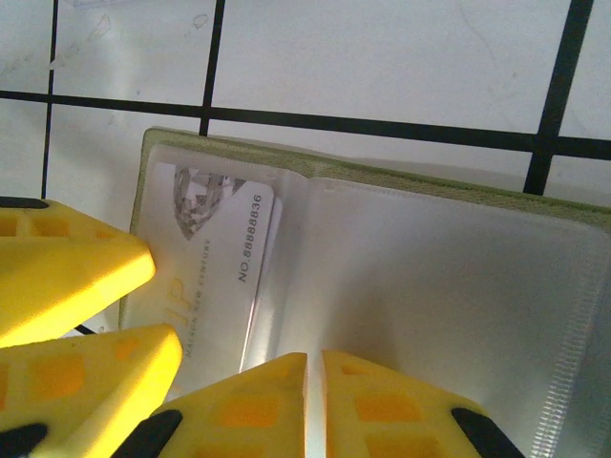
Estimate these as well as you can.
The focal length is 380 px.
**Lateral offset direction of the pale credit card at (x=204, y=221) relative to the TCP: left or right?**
left

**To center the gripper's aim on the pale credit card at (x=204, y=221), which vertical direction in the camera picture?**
up

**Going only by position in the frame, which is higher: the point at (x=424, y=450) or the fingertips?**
the fingertips

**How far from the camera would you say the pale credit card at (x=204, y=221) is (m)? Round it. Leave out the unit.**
0.12

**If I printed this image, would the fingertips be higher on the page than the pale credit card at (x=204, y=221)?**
no

